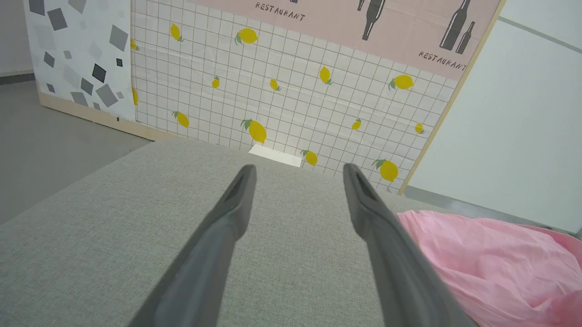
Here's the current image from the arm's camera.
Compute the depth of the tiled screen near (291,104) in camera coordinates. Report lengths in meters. 0.918 meters
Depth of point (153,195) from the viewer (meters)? 0.299 meters
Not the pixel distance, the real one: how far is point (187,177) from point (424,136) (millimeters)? 892 millimeters
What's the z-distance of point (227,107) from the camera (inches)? 38.0 inches
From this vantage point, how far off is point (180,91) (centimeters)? 96.3 centimeters
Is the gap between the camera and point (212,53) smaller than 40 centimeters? no
